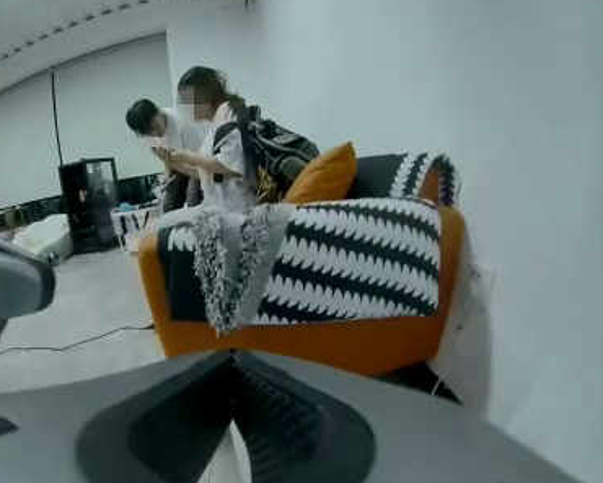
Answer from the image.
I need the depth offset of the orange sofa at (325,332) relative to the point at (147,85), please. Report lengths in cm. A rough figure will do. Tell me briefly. About -163 cm.
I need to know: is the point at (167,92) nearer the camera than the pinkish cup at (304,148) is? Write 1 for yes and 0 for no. I can't find the pinkish cup in this picture.
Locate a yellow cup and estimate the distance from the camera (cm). There isn't a yellow cup in this view.
